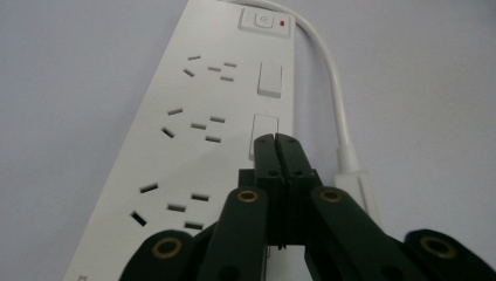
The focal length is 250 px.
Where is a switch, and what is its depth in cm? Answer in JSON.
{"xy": [270, 68], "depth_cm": 16.4}
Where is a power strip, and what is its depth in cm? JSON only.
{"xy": [218, 102], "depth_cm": 14.5}
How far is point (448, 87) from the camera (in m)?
0.217
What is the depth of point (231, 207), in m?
0.067
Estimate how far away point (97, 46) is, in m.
0.191
